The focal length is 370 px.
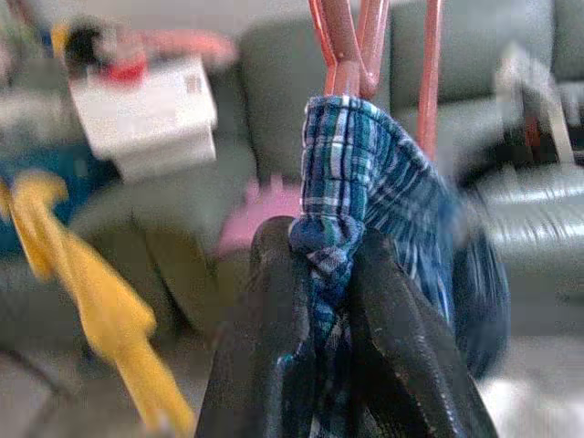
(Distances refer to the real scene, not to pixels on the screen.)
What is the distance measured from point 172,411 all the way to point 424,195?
90.1cm

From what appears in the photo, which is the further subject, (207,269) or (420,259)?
(207,269)

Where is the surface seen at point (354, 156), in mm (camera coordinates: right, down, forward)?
(13, -13, 77)

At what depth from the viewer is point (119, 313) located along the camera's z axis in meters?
0.690

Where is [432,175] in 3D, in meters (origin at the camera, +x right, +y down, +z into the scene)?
(0.042, -0.013, 0.113)

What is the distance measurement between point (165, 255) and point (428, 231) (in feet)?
3.062

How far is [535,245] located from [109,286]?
943mm

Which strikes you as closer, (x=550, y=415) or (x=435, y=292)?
(x=435, y=292)

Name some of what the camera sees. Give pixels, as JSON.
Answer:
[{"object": "pink hanger", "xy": [350, 46]}]

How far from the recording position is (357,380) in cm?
6.6

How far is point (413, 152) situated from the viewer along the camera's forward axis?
101 millimetres

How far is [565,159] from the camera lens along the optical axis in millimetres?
295

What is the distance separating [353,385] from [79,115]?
113.4 centimetres

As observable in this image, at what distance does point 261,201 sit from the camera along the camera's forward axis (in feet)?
3.650

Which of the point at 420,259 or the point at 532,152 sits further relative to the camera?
the point at 532,152

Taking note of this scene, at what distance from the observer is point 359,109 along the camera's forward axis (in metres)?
0.078

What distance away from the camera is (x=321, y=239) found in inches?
2.85

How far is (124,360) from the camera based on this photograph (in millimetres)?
761
